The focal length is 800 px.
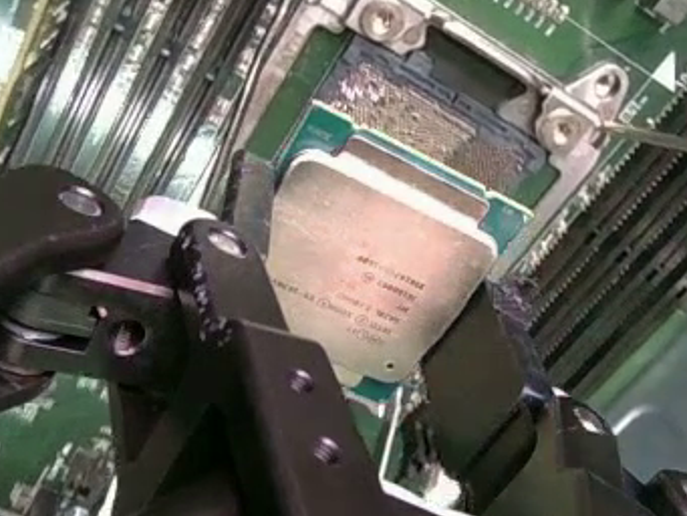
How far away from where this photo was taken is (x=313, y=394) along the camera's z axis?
3.37 inches

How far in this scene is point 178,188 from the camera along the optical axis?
0.591 ft

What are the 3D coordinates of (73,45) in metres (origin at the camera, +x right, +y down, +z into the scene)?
(-0.055, -0.043, 0.162)

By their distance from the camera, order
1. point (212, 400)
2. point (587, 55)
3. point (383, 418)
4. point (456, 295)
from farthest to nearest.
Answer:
point (383, 418) > point (587, 55) > point (456, 295) > point (212, 400)

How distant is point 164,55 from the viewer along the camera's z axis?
165mm

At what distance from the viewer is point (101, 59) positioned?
0.164 metres

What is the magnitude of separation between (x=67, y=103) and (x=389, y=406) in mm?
113

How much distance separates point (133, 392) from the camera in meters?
0.108

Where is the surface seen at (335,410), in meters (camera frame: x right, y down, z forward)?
(-0.001, 0.016, 0.085)

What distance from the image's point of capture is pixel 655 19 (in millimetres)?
170

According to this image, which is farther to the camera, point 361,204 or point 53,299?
point 361,204

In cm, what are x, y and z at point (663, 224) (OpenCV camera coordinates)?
(7.6, -0.8, 19.3)

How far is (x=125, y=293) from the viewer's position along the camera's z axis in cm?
10.3

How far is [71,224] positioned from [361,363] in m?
0.075

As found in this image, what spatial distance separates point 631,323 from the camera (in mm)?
207

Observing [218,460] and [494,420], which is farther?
[494,420]

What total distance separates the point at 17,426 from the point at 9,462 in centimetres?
1.4

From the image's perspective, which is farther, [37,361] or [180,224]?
[180,224]

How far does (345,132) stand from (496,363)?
47mm

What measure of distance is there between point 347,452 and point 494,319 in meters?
0.068

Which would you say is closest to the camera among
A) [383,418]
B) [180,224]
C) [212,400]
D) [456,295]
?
[212,400]

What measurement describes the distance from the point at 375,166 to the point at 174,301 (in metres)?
0.049

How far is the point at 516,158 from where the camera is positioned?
181 mm
